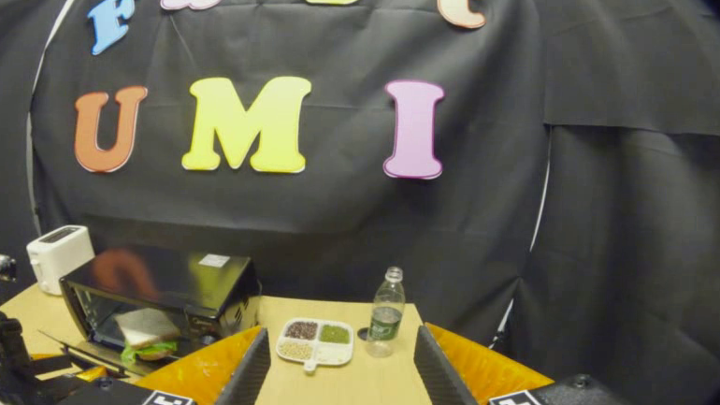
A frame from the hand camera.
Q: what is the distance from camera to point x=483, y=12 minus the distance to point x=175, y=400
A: It's 25.5 inches deeper.
